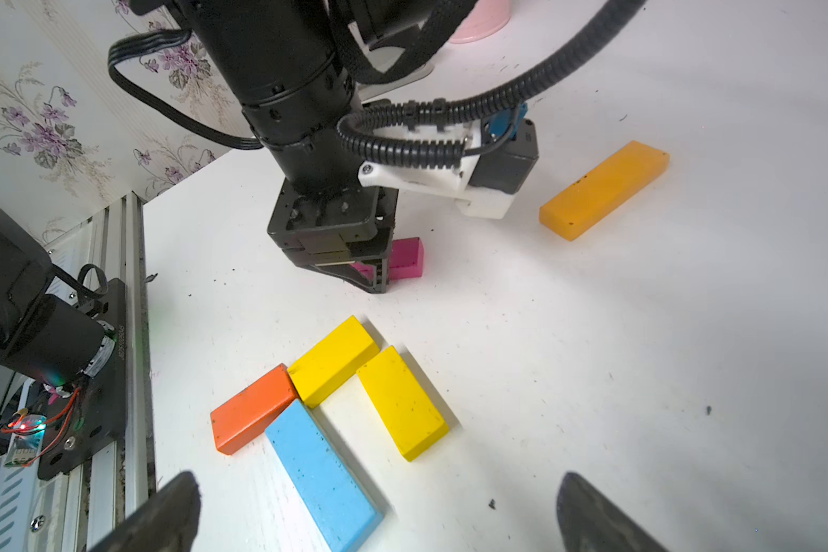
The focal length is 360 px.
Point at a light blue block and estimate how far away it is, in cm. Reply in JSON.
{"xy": [320, 480], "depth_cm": 20.3}
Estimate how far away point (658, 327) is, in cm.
20.5
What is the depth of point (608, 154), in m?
0.290
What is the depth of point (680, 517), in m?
0.158
